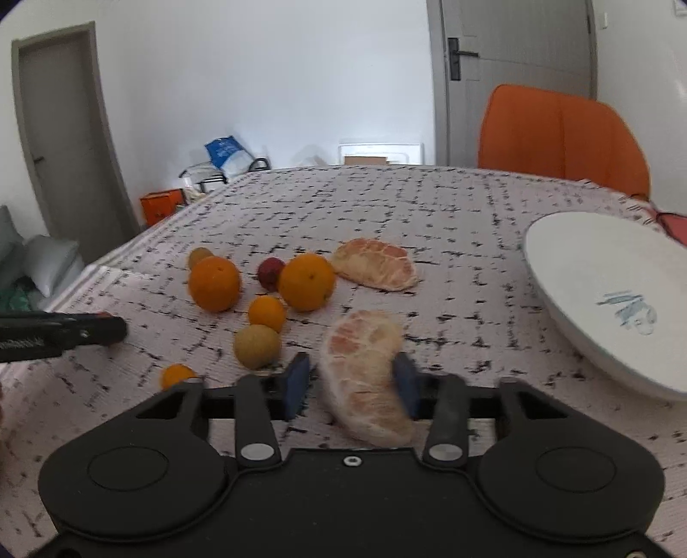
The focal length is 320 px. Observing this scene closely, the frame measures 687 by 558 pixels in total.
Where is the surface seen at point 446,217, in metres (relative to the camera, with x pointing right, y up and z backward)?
(0.094, 0.066, -0.307)

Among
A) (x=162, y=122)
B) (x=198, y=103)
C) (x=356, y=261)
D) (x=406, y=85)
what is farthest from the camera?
(x=162, y=122)

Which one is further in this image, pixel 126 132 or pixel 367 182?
pixel 126 132

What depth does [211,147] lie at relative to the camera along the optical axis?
1679mm

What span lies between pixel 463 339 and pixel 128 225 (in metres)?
2.939

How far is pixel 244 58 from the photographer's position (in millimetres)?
1492

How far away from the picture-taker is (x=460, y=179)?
0.422 m

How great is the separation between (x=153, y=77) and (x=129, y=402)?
2546mm

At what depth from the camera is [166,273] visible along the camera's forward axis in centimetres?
28.0

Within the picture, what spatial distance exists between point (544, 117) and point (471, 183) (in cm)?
43.6

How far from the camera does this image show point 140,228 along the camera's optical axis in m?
2.329

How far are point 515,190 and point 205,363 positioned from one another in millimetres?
393

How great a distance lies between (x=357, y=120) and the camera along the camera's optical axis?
159.1 cm

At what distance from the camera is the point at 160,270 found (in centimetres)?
28.7

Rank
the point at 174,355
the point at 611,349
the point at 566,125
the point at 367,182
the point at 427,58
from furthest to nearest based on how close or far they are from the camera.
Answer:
the point at 427,58 > the point at 566,125 > the point at 367,182 > the point at 174,355 > the point at 611,349

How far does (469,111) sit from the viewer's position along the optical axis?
4.531ft

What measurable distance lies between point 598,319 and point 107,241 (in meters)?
3.004

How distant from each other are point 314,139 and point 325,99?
0.839 ft

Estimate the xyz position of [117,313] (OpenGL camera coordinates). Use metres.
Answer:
(-0.212, -0.027, -0.232)

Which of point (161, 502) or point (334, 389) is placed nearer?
point (161, 502)

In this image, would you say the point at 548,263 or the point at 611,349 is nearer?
the point at 611,349

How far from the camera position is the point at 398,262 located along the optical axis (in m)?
0.229

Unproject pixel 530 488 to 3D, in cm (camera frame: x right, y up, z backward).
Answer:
(3.1, -3.6, -4.1)
